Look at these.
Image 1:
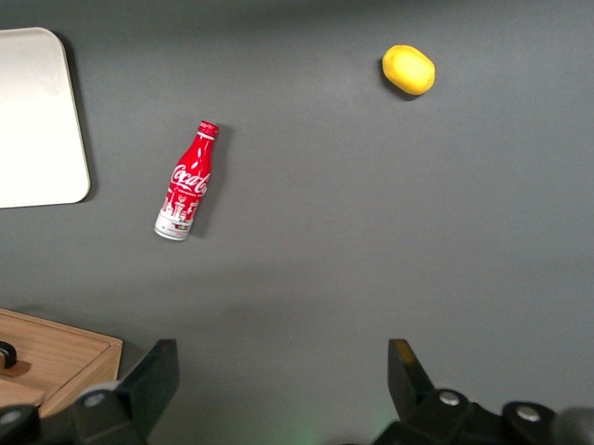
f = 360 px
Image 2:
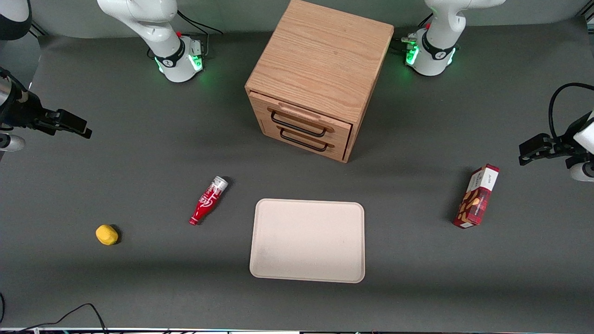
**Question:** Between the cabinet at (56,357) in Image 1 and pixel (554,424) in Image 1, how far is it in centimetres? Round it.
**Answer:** 68

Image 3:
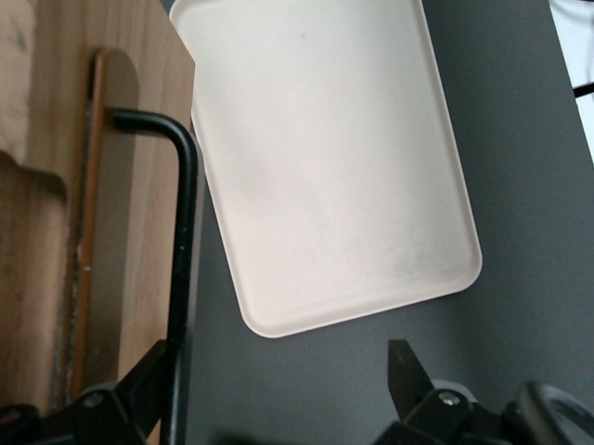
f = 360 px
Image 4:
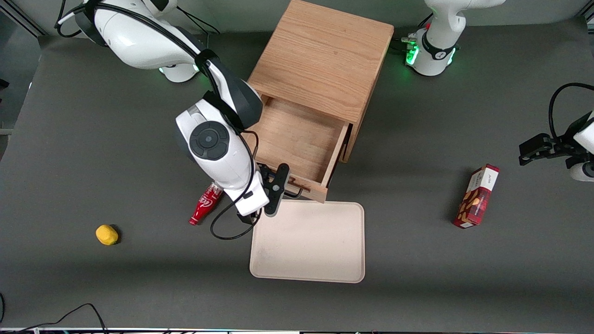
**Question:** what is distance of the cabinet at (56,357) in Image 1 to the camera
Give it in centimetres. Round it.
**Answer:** 56

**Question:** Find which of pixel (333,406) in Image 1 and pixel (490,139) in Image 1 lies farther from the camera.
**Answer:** pixel (333,406) in Image 1

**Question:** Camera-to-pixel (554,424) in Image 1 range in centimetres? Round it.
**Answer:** 8

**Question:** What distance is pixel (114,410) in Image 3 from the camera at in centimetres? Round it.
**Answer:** 9

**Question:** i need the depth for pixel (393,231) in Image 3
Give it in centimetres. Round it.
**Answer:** 40

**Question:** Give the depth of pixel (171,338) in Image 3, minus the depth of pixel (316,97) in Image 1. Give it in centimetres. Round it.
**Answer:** -43

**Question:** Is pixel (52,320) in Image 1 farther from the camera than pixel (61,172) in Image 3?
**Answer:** Yes.

